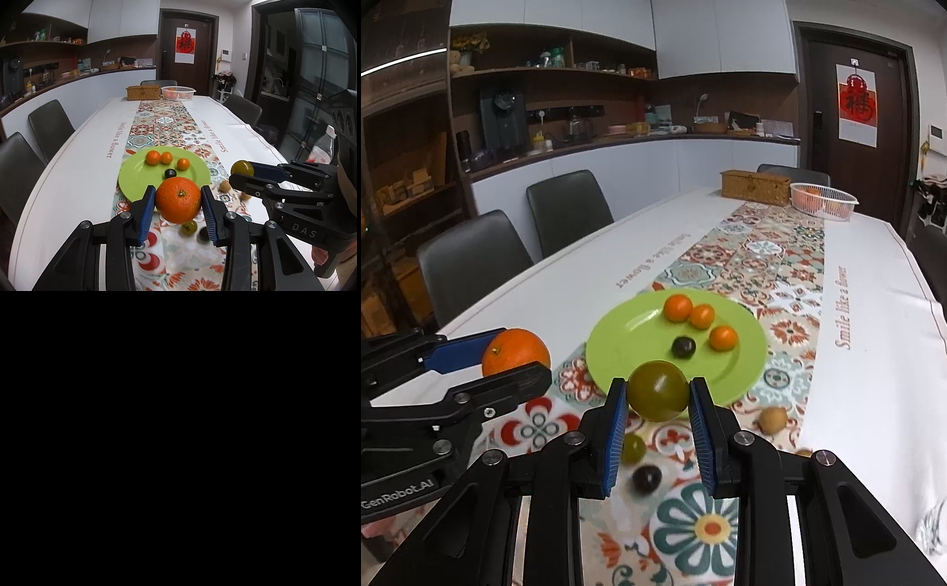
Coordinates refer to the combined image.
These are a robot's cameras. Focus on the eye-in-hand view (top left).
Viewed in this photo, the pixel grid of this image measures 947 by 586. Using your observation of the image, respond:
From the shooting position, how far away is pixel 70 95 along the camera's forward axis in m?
1.019

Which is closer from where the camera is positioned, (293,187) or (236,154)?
(293,187)

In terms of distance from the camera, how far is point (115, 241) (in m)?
0.053

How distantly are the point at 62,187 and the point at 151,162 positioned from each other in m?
0.267

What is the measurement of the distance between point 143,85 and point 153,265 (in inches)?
52.21

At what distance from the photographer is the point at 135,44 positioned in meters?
1.654

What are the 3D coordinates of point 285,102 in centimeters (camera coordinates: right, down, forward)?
(196.4, -82.1, 192.7)

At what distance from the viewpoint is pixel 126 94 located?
181.0 cm

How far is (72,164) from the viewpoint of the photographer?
348 mm

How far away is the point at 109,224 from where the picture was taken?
0.065 meters

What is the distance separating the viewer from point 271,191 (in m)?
0.093

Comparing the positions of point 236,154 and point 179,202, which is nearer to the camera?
point 179,202

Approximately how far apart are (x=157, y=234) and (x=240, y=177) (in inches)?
7.22

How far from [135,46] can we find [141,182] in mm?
2170

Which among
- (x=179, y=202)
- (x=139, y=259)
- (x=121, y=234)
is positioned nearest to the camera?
(x=121, y=234)

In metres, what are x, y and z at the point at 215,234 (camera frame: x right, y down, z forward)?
(0.022, 0.051, 0.067)

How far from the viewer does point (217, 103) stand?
101.6cm
